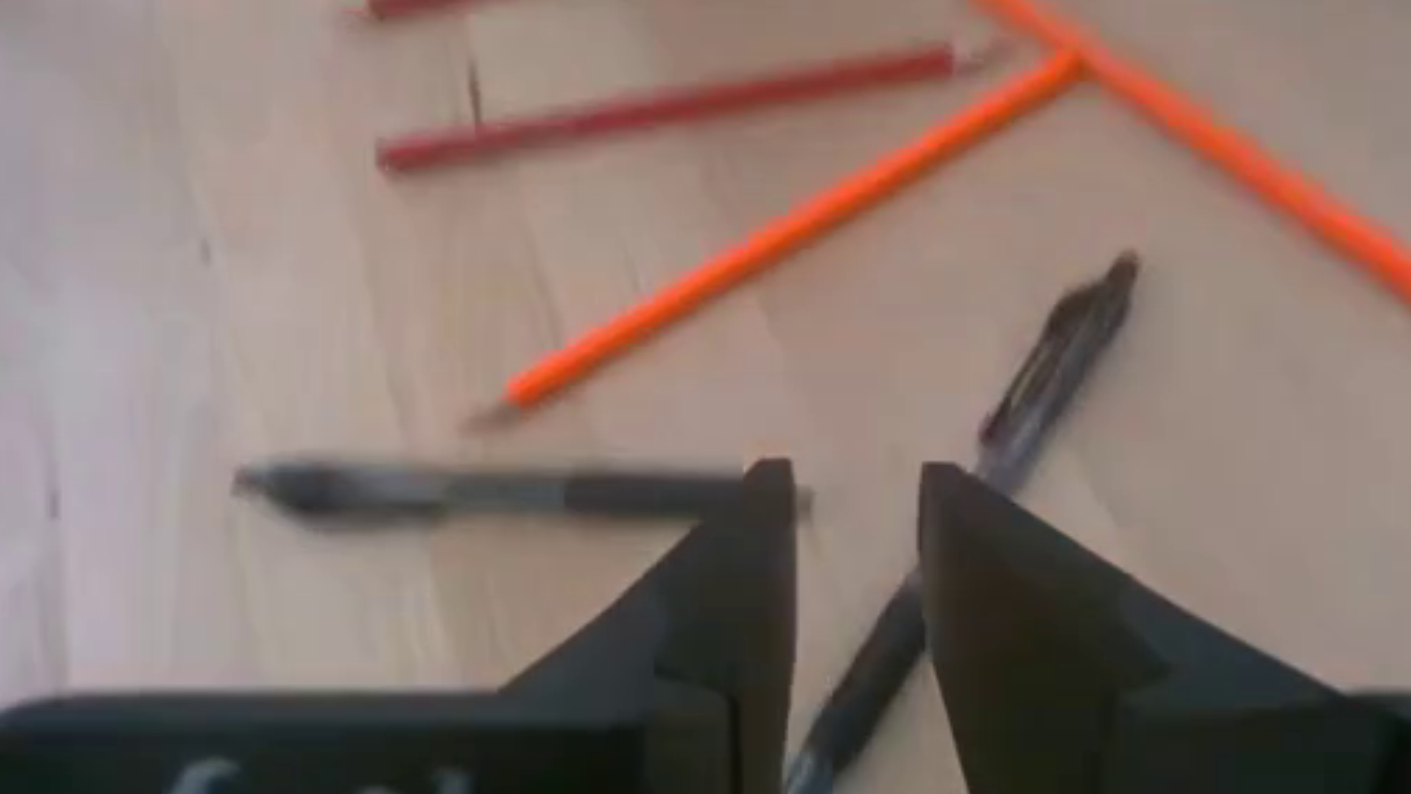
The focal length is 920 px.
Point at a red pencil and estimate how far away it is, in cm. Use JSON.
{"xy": [934, 62], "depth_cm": 23.4}
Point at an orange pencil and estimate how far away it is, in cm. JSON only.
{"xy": [772, 244], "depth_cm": 22.2}
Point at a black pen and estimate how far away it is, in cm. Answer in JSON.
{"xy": [1088, 314], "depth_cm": 19.9}
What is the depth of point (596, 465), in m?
0.213
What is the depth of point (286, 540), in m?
0.221
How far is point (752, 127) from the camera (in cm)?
24.0
